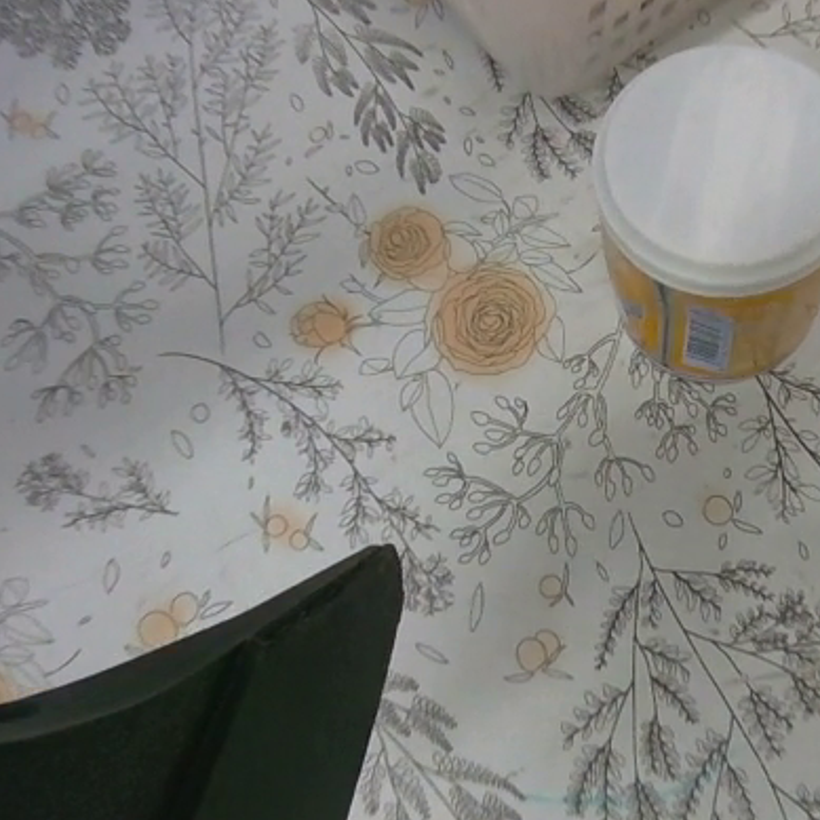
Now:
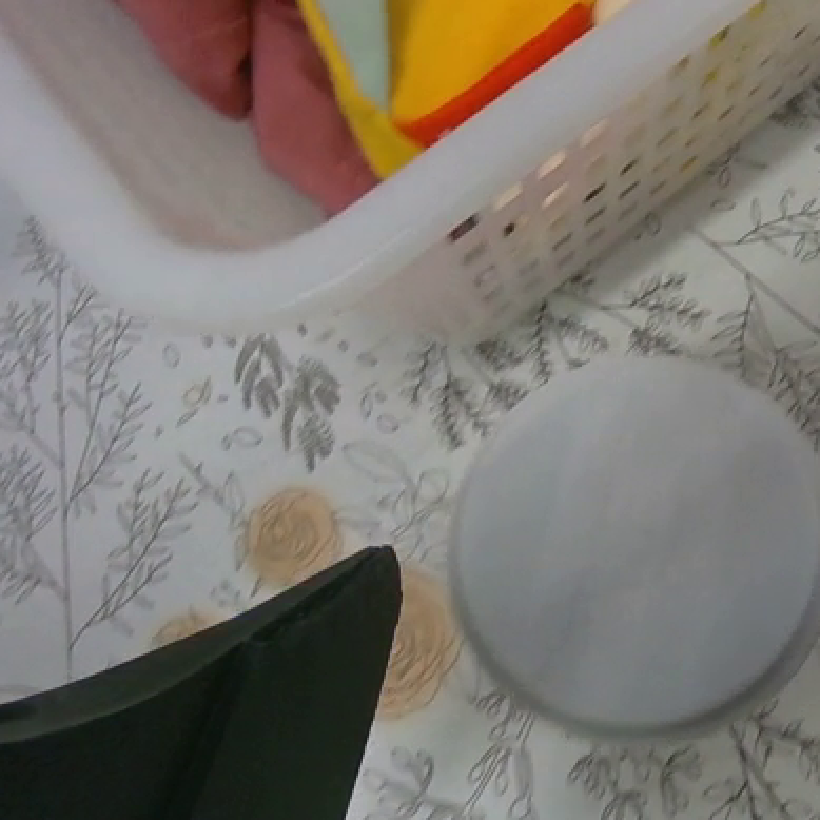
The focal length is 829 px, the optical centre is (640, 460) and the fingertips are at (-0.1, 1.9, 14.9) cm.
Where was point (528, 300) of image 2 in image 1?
[607, 61]
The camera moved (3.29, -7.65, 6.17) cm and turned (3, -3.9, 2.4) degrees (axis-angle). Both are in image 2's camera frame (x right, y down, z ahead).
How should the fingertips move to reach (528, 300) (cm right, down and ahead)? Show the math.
In image 1: (607, 61)
Lens distortion: small
With the camera's turn undone = (607, 61) rotated by (-3, 3.9, -2.4) degrees = (648, 114)
Parallax in y = 114 - 300 = -186 px
Pixels from centre = 114 - 460 = -346 px
Depth = (focal length * move down - pixels from centre * move ahead) / parallax = (829 * (-7.65) - (-346) * 6.17) / (-186) = (-6341.85 - (-2134.82)) / (-186) = -4207.03 / (-186) = 22.6 cm
Right of the camera = (x - centre x) * depth / focal length = (528 - 640) * 22.6 / 829 = -3.1 cm
Down from the camera = (y - centre y) * depth / focal length = (300 - 460) * 22.6 / 829 = -4.4 cm
From the fingertips = (right, down, depth) - fingertips = (-3.1, -4.4, 22.6) - (-0.1, 1.9, 14.9) = (-3.0, -6.3, 7.7) cm
Between the fingers? no
